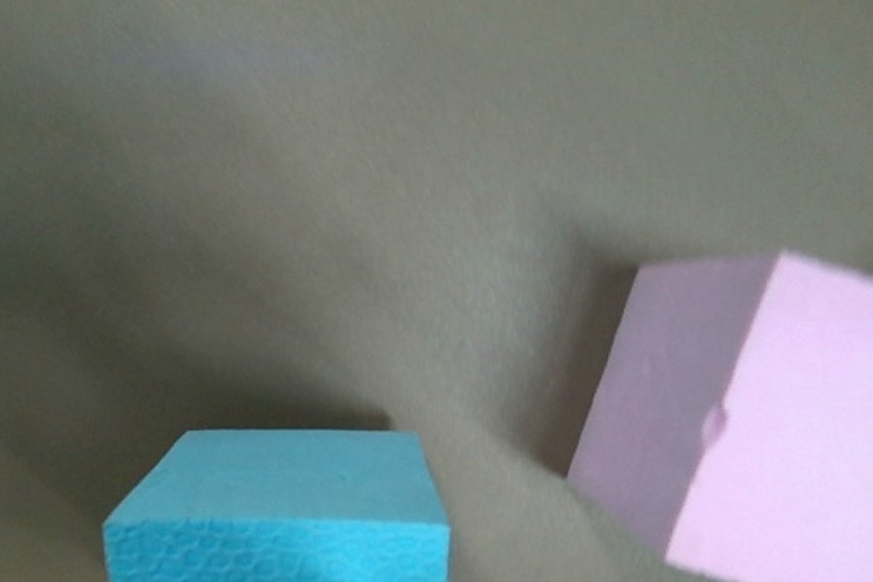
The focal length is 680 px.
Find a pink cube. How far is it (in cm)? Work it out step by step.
Pixel: (753, 446)
Edge pixels: (721, 579), (821, 264)
Apparent span = √((821 - 721)² + (579 - 264)²) = 330 px
Physical span ≈ 6.1 cm
Depth = focal length · physical span / apparent span = 680 · 6.1 / 330 = 12.6 cm
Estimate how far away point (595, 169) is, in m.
0.175
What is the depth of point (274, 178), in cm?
17.7
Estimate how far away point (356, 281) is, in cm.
18.0
